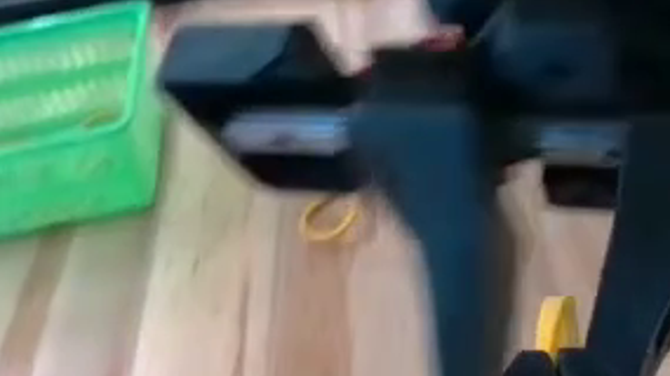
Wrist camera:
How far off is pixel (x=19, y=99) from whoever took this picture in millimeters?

It's roughly 463 mm from the lens.

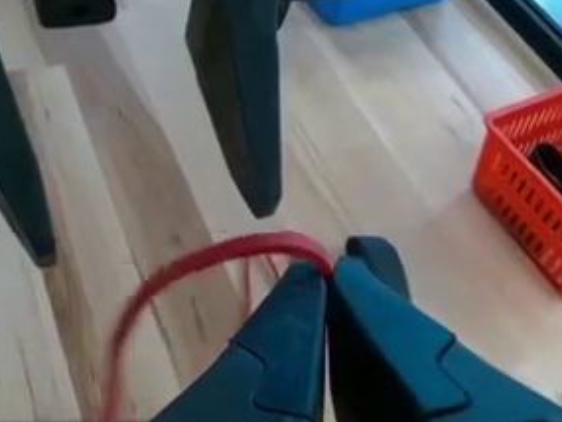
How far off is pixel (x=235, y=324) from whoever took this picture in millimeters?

It's roughly 320 mm from the lens.

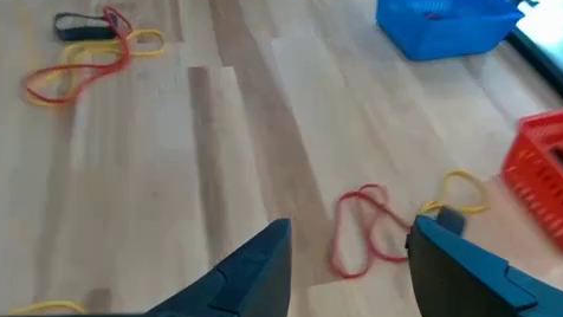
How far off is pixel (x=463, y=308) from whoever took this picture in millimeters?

It's roughly 69 mm from the lens.

